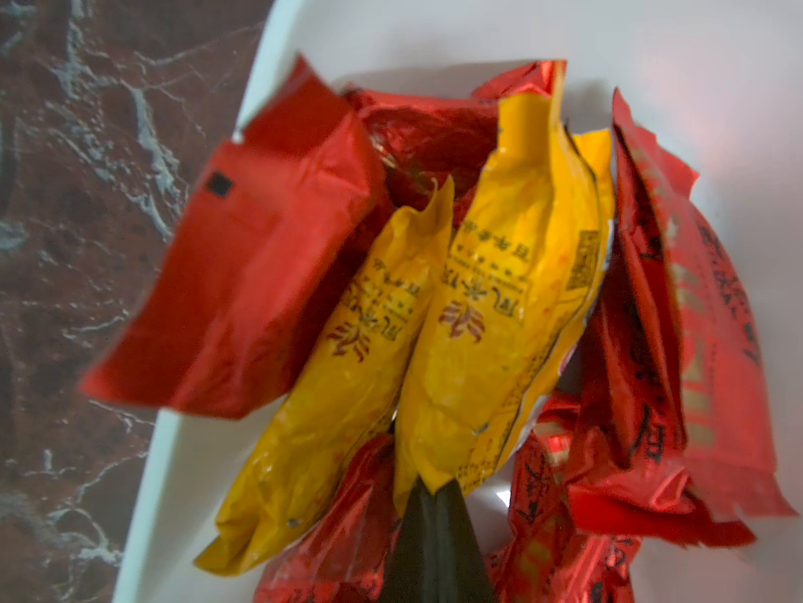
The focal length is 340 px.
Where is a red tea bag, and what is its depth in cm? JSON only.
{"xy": [289, 206], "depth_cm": 6.0}
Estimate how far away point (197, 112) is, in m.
0.14
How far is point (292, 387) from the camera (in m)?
0.08
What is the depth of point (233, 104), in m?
0.14
